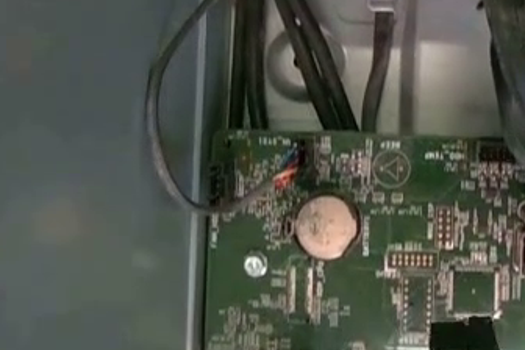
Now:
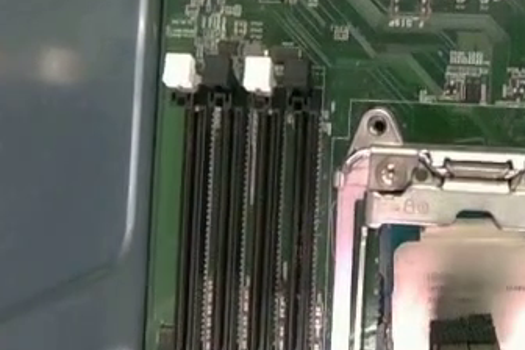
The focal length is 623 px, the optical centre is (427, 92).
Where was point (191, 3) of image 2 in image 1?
[229, 323]
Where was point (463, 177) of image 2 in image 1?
out of view
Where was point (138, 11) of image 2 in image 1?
[185, 343]
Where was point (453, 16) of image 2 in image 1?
hidden
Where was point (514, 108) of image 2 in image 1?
out of view
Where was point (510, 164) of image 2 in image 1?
out of view
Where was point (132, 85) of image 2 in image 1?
out of view
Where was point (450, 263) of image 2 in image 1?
out of view
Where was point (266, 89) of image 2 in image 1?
out of view
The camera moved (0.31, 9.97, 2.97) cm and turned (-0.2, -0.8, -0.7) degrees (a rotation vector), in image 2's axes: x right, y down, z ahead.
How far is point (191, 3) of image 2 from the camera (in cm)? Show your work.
Same point in image 1: (229, 323)
Lens distortion: small
With the camera's turn undone = (229, 323) rotated by (0.2, 0.8, 0.7) degrees = (236, 317)
Parallax in y = 317 − 3 = 314 px
Pixels from centre = 317 − 92 = 225 px
Depth = (focal length × move down − pixels from centre × move ahead) ÷ parallax = (623 × 9.97 − 225 × 2.97) ÷ 314 = (6211.31 − 668.25) ÷ 314 = 5543.06 ÷ 314 = 17.7 cm
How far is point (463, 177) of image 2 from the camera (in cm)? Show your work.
Same point in image 1: out of view, so can't triangulate
Depth ≈ 16.5 cm
